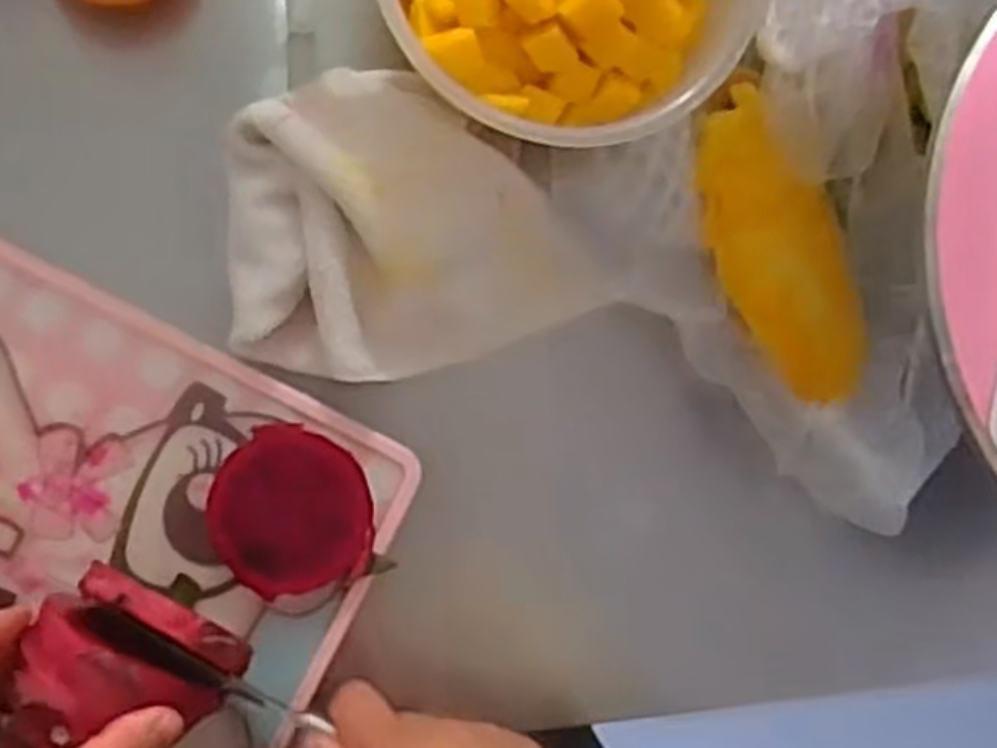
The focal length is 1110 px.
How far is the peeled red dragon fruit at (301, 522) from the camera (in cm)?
49.5
